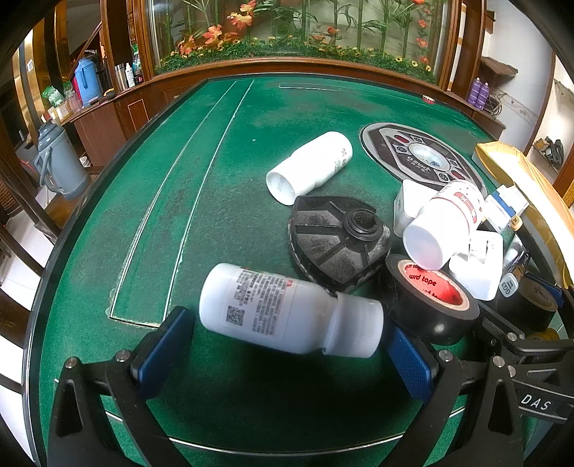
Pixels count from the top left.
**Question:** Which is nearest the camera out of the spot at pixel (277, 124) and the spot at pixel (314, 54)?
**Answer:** The spot at pixel (277, 124)

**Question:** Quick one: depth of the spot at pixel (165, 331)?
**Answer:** ~8.6 centimetres

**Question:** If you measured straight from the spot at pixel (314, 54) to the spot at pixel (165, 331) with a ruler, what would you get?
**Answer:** ~133.1 centimetres

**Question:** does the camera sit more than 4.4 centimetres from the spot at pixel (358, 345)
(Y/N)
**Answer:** Y

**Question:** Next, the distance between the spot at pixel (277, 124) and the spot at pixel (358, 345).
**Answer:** ~26.2 centimetres

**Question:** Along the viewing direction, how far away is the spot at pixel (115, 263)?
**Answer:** ~13.2 centimetres

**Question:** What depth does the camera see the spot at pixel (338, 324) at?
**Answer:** ~8.5 centimetres

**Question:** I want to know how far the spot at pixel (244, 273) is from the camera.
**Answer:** ~9.4 centimetres

